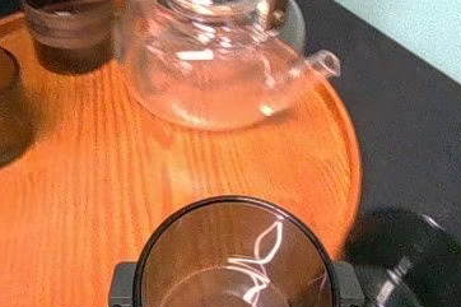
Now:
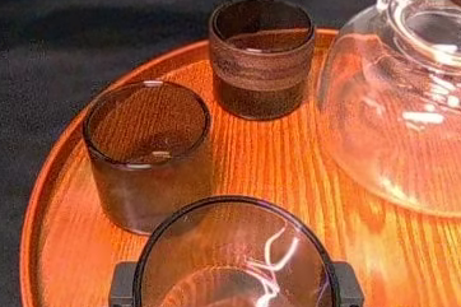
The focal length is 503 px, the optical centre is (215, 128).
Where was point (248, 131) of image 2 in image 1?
[67, 84]
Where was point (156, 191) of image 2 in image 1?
out of view
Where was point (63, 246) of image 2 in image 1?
out of view
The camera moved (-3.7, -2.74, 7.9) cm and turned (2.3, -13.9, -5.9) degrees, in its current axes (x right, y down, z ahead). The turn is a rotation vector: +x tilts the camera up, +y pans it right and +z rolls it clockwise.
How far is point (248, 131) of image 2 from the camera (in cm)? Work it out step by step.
Match in image 1: (67, 84)
Lens distortion: small
Corrected for the turn = (67, 84) rotated by (-2.3, 13.9, 5.9) degrees = (197, 97)
Disparity in x = 197 - 248 = -51 px
Pixels from centre = 197 - 215 = -18 px
Depth = (focal length * move right - pixels from centre * move ahead) / disparity = (503 * (-3.7) - (-18) * 7.9) / (-51) = (-1861.1 - (-142.2)) / (-51) = -1718.9 / (-51) = 33.7 cm
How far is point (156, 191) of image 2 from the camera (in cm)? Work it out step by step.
Match in image 1: out of view, so can't triangulate
Estimated depth: about 25.2 cm
